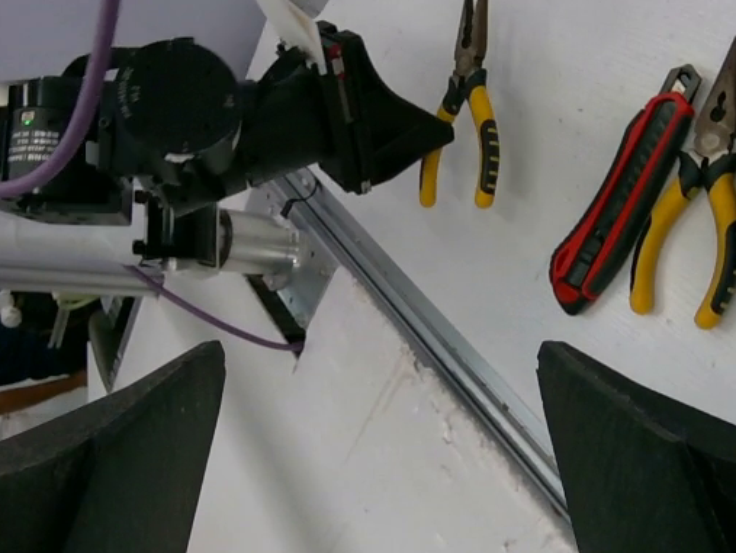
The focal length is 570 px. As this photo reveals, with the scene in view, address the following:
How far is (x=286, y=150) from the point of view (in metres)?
0.346

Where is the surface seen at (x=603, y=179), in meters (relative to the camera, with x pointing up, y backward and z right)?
(0.063, -0.362, 0.152)

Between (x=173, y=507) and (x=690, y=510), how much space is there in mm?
92

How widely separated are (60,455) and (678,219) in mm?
336

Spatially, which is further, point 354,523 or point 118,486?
point 354,523

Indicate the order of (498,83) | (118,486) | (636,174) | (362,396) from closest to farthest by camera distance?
1. (118,486)
2. (636,174)
3. (498,83)
4. (362,396)

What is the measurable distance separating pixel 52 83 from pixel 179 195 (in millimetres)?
89

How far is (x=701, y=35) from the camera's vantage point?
1.048 feet

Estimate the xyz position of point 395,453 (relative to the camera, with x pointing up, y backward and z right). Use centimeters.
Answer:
(-15.0, -48.7, 2.4)

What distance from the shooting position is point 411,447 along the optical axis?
472 mm

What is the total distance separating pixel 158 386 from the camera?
0.111 meters

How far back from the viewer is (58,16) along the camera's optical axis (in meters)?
0.658

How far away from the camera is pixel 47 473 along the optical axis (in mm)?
73

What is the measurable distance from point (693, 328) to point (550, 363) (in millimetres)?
229

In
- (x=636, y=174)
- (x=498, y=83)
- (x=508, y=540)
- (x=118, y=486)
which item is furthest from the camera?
(x=498, y=83)

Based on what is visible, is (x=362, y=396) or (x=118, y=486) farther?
(x=362, y=396)

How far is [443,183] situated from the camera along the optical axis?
1.541 ft

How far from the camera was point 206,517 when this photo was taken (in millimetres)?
747

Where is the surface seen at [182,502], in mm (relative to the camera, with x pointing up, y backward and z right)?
(-47, -120, -38)

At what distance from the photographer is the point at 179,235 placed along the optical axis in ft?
1.709

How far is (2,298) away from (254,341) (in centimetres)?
99.3

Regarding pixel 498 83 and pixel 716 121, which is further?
pixel 498 83

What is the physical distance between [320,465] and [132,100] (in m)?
0.409
